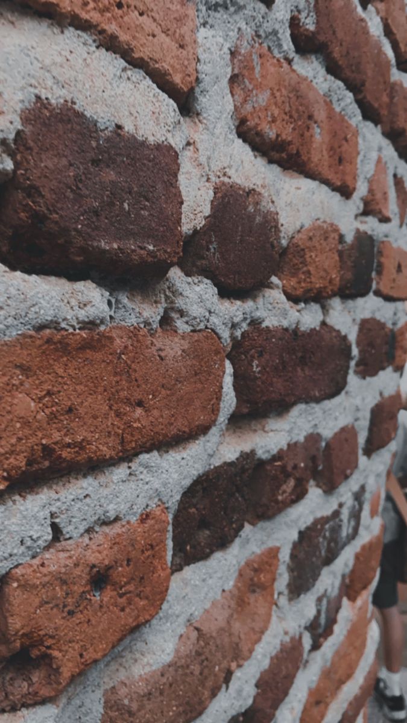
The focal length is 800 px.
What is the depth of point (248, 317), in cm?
57.0
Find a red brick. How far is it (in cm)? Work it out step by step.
Pixel: (292, 120)
Endpoints: (233, 53), (354, 189)
Apparent span = √((354 − 233)² + (189 − 53)²) = 182 px
Physical span ≈ 13.5 cm
Depth = focal length × physical span ÷ apparent span = 800 × 13.5 ÷ 182 = 59.3 cm
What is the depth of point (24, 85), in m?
0.392
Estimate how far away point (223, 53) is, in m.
0.514
